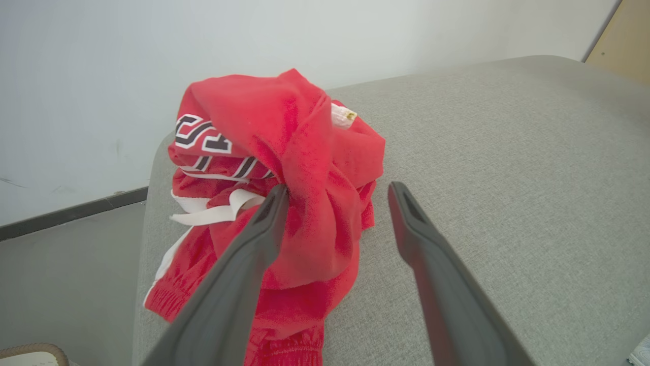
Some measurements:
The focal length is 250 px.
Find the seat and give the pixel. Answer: (507,152)
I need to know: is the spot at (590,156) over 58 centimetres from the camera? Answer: No
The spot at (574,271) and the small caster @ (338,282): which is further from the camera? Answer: Small caster not found
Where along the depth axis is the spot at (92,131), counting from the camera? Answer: 60.5 centimetres
